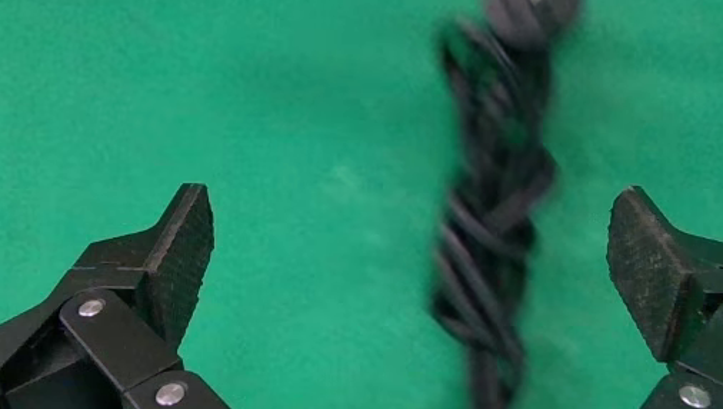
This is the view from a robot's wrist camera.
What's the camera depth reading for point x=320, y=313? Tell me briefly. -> I'd say 9.9 inches.
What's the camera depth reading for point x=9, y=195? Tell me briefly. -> I'd say 10.1 inches.
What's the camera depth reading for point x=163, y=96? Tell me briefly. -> I'd say 9.7 inches.
